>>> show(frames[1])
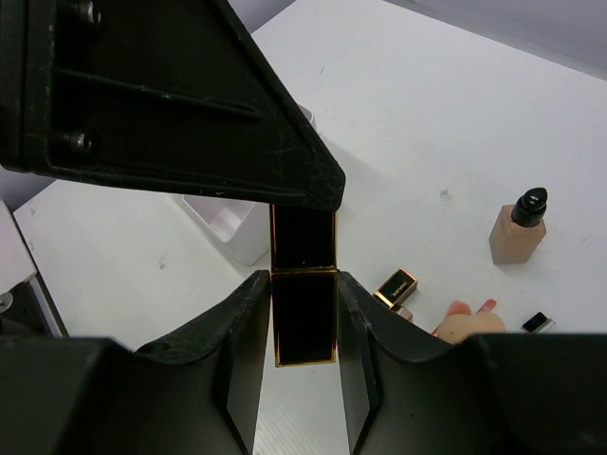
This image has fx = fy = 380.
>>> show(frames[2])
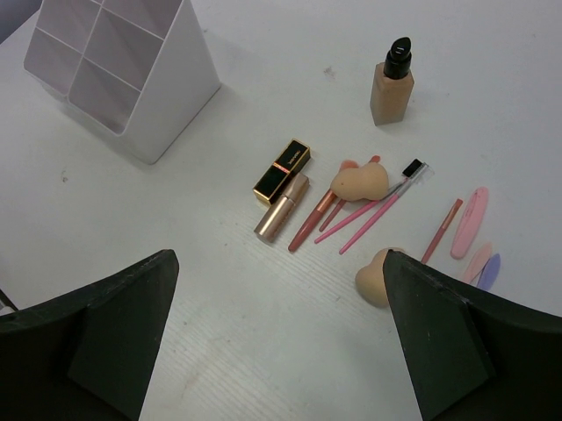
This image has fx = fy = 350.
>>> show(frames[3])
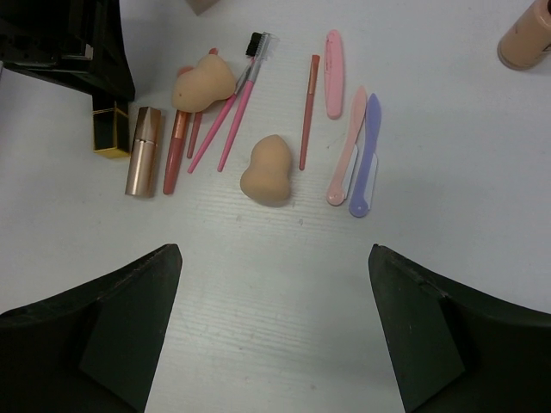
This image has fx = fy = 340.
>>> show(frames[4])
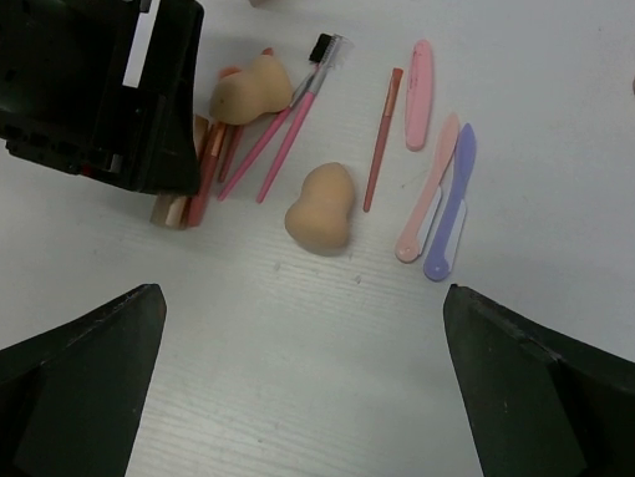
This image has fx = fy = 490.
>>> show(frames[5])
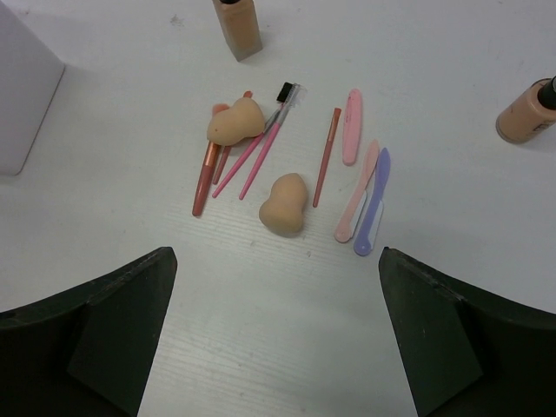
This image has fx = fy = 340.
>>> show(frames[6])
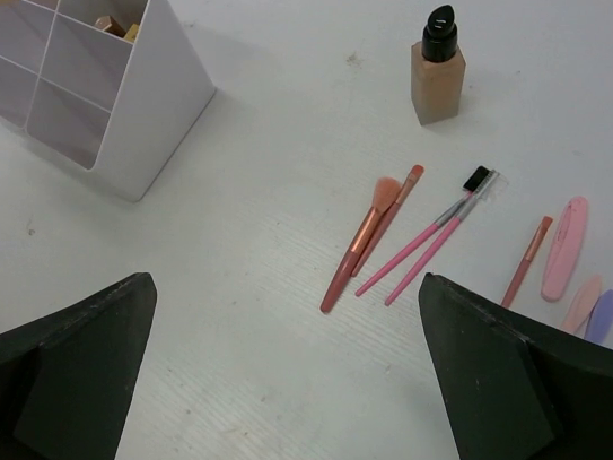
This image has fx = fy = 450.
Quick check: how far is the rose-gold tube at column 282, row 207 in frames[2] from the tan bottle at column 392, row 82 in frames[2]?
160 mm.
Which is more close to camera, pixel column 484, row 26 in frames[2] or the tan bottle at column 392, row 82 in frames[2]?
The tan bottle at column 392, row 82 in frames[2].
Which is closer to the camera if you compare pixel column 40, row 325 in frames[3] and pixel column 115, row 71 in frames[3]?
Pixel column 40, row 325 in frames[3].
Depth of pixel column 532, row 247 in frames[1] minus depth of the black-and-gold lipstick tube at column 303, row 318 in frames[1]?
207 mm.
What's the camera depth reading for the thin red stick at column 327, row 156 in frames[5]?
330 mm.
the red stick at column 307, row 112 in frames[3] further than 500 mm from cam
No.
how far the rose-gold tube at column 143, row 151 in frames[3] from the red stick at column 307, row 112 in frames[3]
146 mm.
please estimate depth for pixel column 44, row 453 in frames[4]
82 mm.
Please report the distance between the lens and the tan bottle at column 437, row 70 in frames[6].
314 mm.
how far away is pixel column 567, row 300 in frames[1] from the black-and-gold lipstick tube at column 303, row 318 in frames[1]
329 mm.
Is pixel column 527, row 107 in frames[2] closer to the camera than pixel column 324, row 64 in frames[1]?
Yes.
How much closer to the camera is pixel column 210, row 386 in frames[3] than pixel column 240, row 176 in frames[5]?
61 mm.
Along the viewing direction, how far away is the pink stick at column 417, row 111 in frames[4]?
325 mm.
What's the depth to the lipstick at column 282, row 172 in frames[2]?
362 mm.
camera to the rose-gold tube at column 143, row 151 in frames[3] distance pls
292 mm.
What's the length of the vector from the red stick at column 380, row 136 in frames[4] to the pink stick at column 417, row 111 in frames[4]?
29 mm.
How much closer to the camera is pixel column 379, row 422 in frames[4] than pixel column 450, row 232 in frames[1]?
114 mm.
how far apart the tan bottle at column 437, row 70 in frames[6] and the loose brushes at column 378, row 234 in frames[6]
125 mm.
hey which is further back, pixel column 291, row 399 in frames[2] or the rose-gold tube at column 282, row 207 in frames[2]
The rose-gold tube at column 282, row 207 in frames[2].
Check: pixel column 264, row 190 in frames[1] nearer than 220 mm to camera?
Yes.
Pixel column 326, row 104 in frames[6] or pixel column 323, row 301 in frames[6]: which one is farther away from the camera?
Pixel column 326, row 104 in frames[6].
